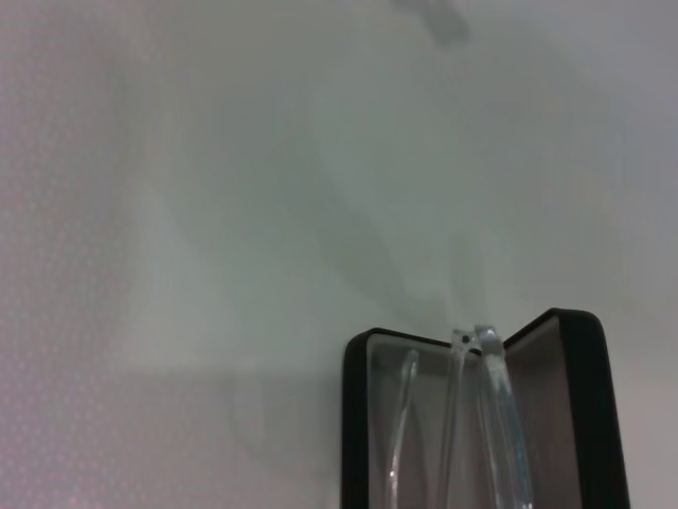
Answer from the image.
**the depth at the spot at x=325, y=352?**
Roughly 247mm

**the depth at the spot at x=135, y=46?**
Roughly 246mm

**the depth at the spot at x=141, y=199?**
Roughly 231mm

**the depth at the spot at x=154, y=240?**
Roughly 229mm

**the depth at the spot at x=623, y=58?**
Roughly 408mm

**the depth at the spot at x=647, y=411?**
Roughly 318mm

